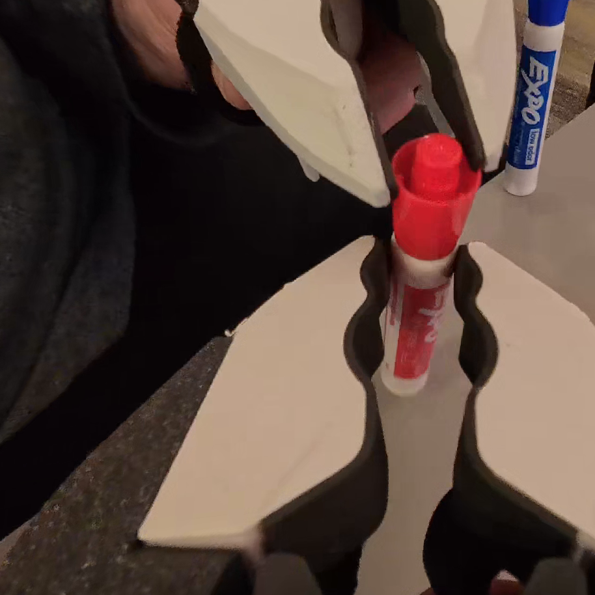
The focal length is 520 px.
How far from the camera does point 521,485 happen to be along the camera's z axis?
0.064 m

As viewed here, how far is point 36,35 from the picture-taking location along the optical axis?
327mm

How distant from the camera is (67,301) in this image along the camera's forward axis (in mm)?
319

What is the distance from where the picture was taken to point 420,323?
150 mm

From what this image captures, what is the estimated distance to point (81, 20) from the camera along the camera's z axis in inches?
11.39

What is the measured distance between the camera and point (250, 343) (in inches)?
3.76

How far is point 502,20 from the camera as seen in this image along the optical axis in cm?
10.2

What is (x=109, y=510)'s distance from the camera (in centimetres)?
7.2
